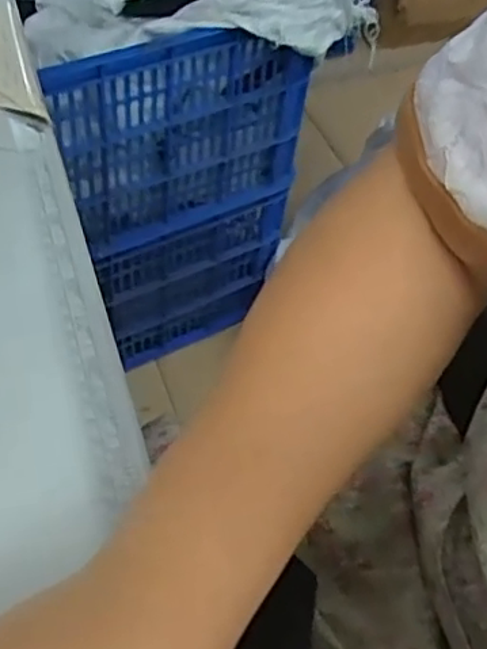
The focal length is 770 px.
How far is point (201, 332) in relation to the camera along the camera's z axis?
1.201 metres

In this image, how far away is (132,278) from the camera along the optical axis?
1016 mm

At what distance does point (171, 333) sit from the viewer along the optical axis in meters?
1.168

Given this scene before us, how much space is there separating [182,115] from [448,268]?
574mm

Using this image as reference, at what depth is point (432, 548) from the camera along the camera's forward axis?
444mm

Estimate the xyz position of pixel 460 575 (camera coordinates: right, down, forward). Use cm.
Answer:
(11.8, 13.4, 45.0)

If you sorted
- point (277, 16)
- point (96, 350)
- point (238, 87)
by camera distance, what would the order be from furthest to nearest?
point (238, 87) > point (277, 16) > point (96, 350)

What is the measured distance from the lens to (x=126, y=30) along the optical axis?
30.37 inches

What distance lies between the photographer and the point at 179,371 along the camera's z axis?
1203mm

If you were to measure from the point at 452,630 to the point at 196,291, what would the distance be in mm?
743

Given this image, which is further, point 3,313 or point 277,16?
point 277,16

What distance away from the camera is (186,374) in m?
1.207

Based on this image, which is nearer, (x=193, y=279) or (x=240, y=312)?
(x=193, y=279)

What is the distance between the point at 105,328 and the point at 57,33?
51.2cm

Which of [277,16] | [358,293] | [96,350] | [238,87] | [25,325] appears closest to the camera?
[358,293]

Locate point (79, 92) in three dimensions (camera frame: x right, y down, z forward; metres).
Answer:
(-0.170, -0.239, 0.766)

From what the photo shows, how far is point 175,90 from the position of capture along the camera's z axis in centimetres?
81.1

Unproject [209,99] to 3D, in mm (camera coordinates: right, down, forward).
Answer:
(-38, -254, 842)

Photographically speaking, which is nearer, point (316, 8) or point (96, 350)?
point (96, 350)

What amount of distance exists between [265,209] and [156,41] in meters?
0.365

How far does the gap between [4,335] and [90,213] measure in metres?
0.407

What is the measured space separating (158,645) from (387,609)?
0.247 metres

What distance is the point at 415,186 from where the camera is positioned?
32.1 centimetres
